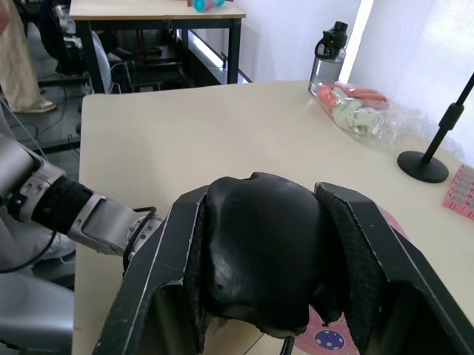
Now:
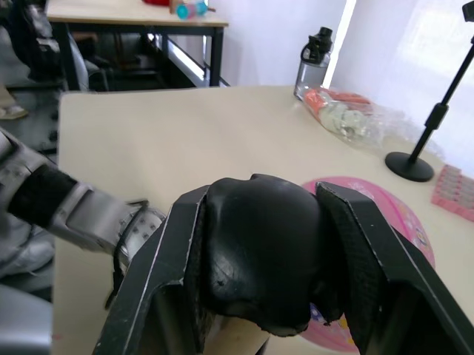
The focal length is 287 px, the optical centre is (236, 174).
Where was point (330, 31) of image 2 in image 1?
[345, 25]
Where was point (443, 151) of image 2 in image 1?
[461, 149]
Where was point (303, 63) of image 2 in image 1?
[317, 59]
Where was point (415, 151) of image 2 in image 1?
[428, 151]
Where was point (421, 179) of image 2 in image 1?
[433, 180]
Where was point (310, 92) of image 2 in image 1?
[324, 89]
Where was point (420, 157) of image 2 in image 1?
[435, 156]
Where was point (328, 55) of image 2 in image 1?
[343, 50]
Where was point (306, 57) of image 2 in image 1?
[321, 53]
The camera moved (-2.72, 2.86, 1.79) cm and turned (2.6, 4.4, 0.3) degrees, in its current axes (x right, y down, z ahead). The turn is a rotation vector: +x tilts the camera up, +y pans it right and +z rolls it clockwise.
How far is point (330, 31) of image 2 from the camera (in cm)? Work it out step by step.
Match in image 1: (345, 25)
Lens distortion: small
With the camera's turn undone = (345, 25) rotated by (-2.6, -4.4, -0.3) degrees = (318, 44)
Shift in y = 44 - 31 = 13 px
Pixels from centre = 44 - 174 = -130 px
Depth = (focal length * move down - pixels from centre * move ahead) / shift = (287 * 2.86 - (-130) * 1.79) / 13 = (820.82 - (-232.7)) / 13 = 1053.52 / 13 = 81.0 cm
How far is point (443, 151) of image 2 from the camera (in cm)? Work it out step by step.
Match in image 1: (461, 149)
Lens distortion: too large to triangulate
Depth ~ 72.8 cm
